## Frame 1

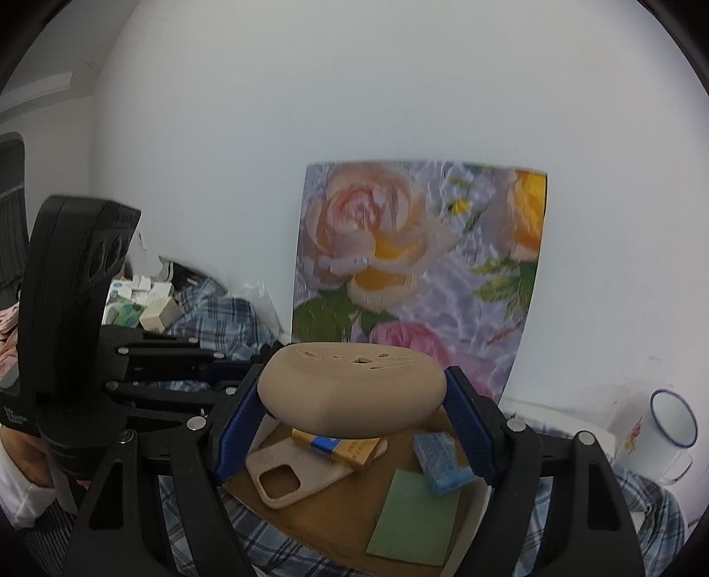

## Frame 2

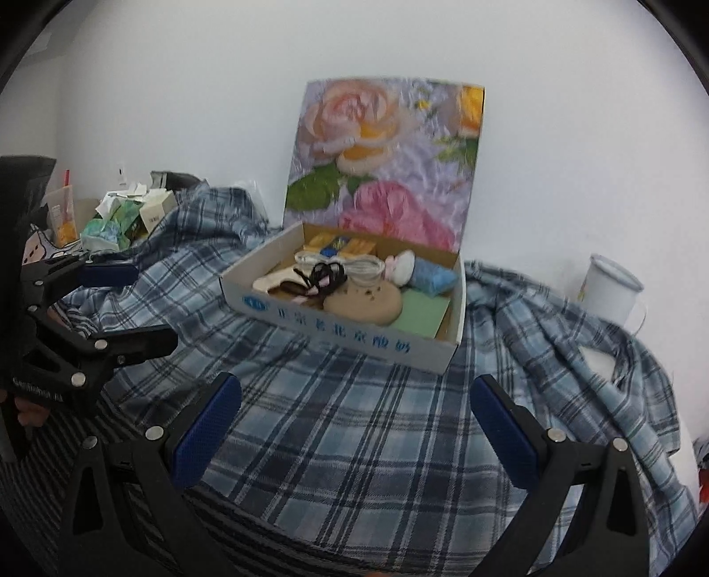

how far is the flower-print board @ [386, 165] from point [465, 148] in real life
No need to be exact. 117 millimetres
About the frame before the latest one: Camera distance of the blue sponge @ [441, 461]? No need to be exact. 205 millimetres
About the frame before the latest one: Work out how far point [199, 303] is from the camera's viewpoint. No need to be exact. 406 millimetres
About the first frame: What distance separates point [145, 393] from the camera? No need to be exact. 88 millimetres
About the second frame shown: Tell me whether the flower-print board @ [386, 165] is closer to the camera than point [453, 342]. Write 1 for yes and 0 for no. 0
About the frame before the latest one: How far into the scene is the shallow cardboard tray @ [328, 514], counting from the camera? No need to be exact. 189 millimetres
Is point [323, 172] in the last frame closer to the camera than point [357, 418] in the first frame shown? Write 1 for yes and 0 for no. 0
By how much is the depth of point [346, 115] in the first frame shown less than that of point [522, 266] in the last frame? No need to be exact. 108 millimetres
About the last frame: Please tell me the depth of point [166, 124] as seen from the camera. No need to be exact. 505 millimetres
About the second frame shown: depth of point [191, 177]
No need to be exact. 499 millimetres
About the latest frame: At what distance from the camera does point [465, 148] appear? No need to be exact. 311 millimetres
